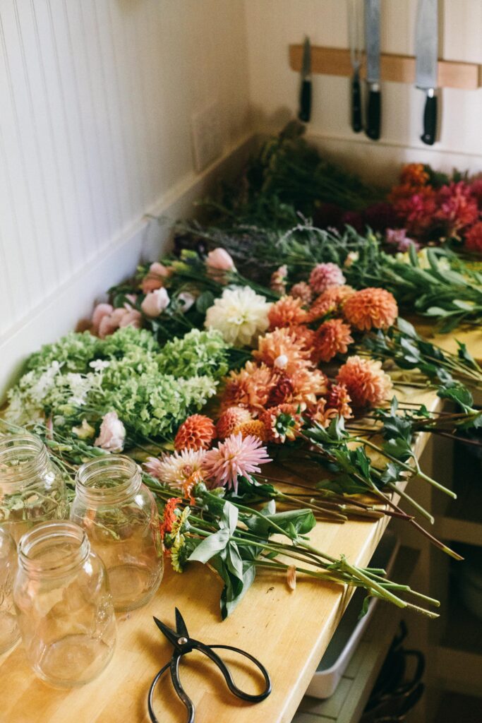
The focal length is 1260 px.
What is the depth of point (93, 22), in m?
1.841
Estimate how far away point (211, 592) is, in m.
1.406
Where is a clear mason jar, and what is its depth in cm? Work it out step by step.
Pixel: (63, 604)
Endpoints: (50, 522), (76, 685)
Span in the image = sqrt((76 - 50)^2 + (685 - 522)^2) = 165 px
Physical span ≈ 17.1 cm
Distance = focal length * physical span / span in the image = 1260 * 17.1 / 165 = 130.6 cm
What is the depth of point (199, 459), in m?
1.490
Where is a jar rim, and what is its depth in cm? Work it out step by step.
Pixel: (49, 541)
Endpoints: (18, 556), (88, 539)
Span in the image = sqrt((88 - 18)^2 + (556 - 539)^2) = 72 px
Physical span ≈ 7.4 cm
Distance = focal length * physical span / span in the image = 1260 * 7.4 / 72 = 129.5 cm
